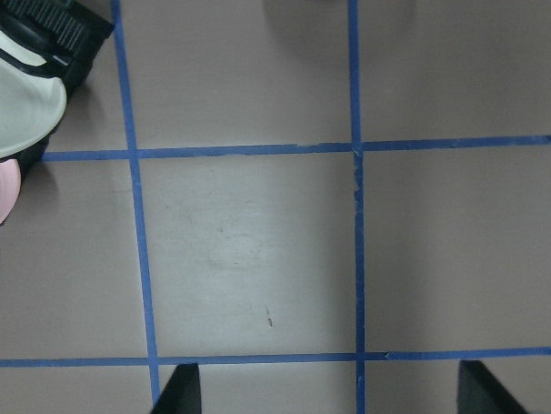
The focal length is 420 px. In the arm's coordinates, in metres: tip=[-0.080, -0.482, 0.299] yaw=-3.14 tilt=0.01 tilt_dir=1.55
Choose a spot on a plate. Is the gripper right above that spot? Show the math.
Plate: at (13, 181)
Where the gripper would land: (306, 236)
Gap right in the image ≈ -0.290 m
Gap up in the image ≈ 0.067 m
Image right, in the arm's axes = (cos(yaw), sin(yaw)) = (cos(-3.14), sin(-3.14)) = (-1.000, -0.002)
Image up, in the arm's axes = (-sin(yaw), cos(yaw)) = (0.002, -1.000)
Move = gap right × image right + gap up × image up = -0.290 × (-1.000, -0.002) + 0.067 × (0.002, -1.000) = (0.290, -0.066) m
Goal = tip + move = (-0.080, -0.482) + (0.290, -0.066) = (0.210, -0.548) m
Distance to move = √(0.290² + (-0.066)²) = 0.297 m
Lined up (within 0.02 m)? 0.297 ≥ 0.02, so no
